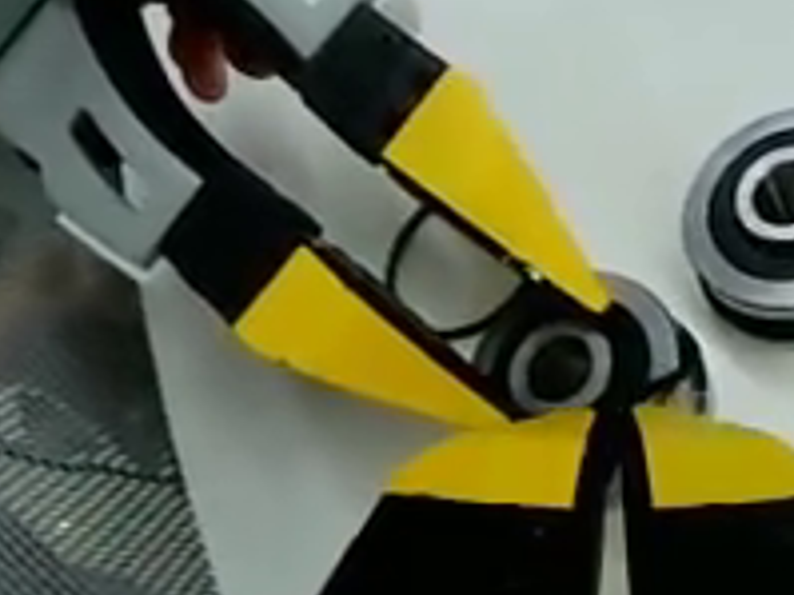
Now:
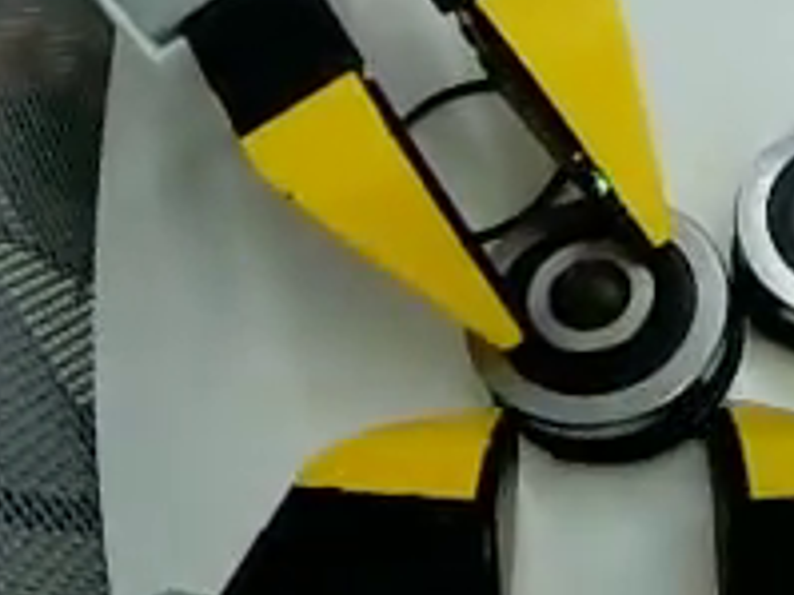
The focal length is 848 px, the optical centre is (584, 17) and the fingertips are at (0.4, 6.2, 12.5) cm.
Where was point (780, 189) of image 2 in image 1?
[716, 203]
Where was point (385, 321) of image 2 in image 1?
[405, 440]
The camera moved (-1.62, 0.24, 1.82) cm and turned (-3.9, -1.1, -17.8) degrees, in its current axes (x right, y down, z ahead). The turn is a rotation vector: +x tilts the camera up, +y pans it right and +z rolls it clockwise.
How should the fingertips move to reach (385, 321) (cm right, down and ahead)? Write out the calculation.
Same point in image 1: (405, 440)
Lens distortion: too large to triangulate
Estimated depth ≈ 14.8 cm
Right of the camera ≈ -3.7 cm
Down from the camera ≈ 5.7 cm
Offset = (right, down, depth) − fingertips = (-3.7, 5.7, 14.8) − (0.4, 6.2, 12.5) = (-4.1, -0.5, 2.3) cm
Between the fingers? no
